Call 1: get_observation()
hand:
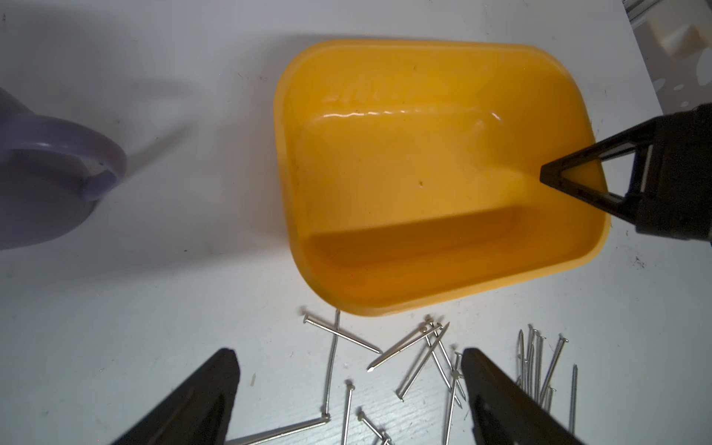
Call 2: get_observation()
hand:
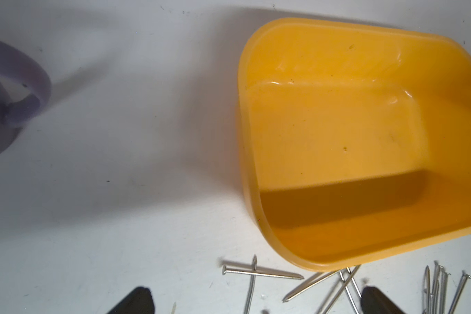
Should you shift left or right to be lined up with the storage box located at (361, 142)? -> Right
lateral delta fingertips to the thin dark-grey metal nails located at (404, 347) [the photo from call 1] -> 1.8 inches to the right
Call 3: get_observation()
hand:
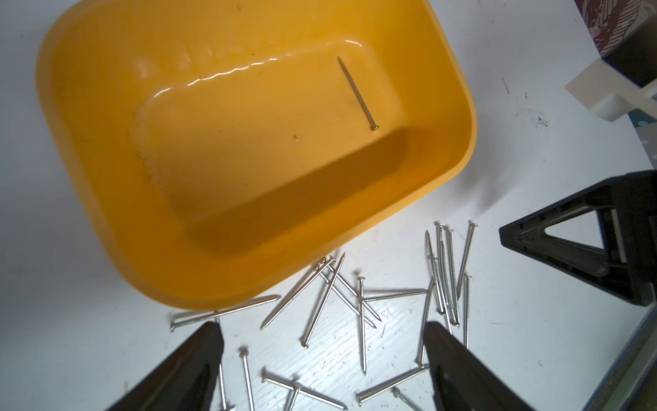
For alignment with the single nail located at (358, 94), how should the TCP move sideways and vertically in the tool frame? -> 1.2 inches to the right / 2.9 inches up
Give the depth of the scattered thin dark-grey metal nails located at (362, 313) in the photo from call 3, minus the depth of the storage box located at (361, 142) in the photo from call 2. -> -2.0 inches
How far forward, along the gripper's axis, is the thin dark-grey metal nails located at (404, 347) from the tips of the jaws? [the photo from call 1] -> 3.2 inches
